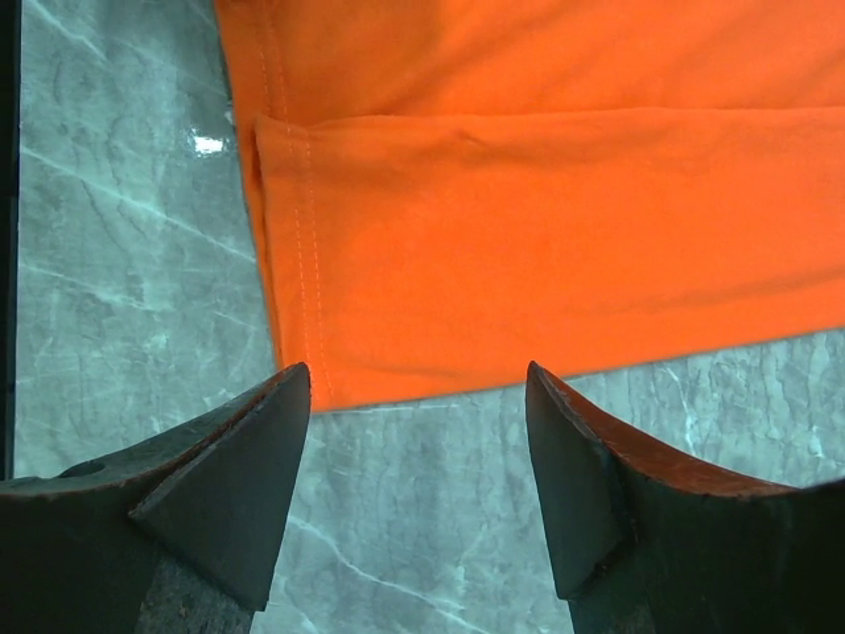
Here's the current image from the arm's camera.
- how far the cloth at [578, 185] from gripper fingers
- Looks like 12.1 cm.
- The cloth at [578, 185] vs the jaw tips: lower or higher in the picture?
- The cloth at [578, 185] is higher in the picture.
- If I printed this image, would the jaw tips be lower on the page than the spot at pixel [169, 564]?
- No.
